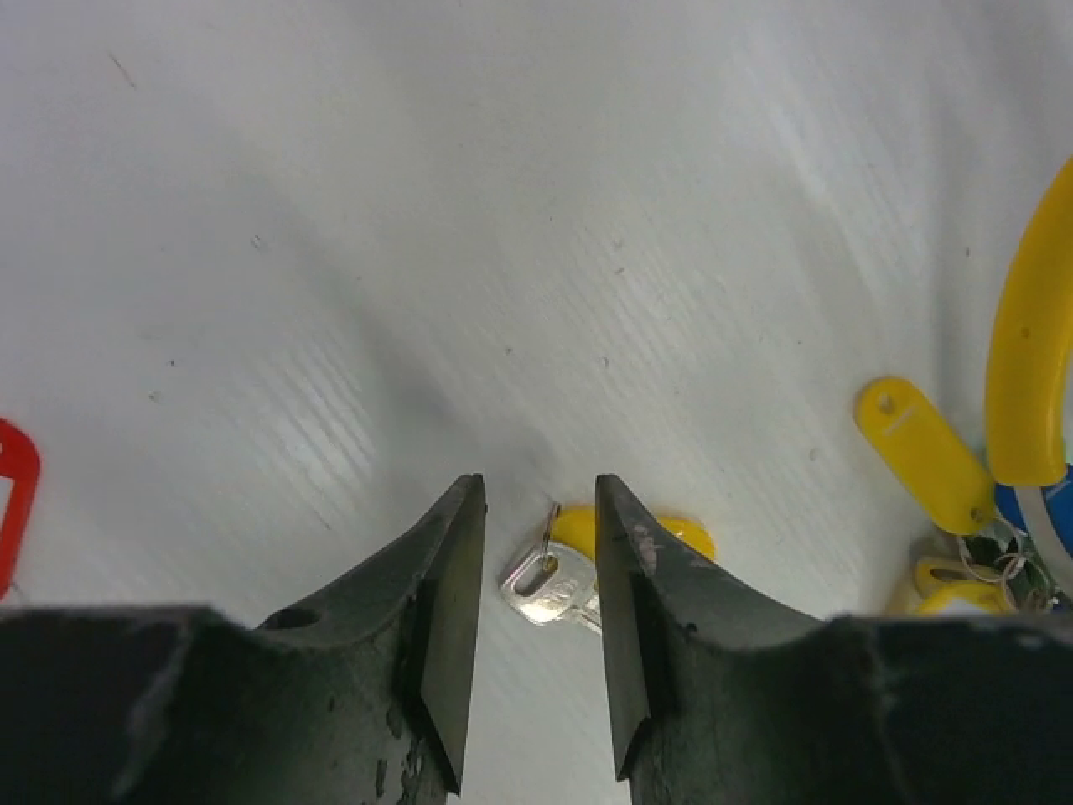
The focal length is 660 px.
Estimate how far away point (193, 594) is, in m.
0.161
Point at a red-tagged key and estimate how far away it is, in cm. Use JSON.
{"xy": [20, 465], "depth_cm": 14.9}
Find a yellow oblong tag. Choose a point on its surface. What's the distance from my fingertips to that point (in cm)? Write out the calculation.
Where the fingertips would meet: pixel (536, 486), depth ≈ 14.9 cm
Yellow oblong tag: pixel (902, 426), depth ≈ 17.8 cm
Forward = object depth - fingertip depth = 17.8 - 14.9 = 2.9 cm
Right of the fingertips ≈ 10.0 cm
Down from the fingertips ≈ -1.2 cm
Total distance = √(forward² + right² + down²) = √(2.9² + 10.0² + (-1.2)²) = 10.5 cm
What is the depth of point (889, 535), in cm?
19.4
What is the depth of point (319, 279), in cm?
15.3
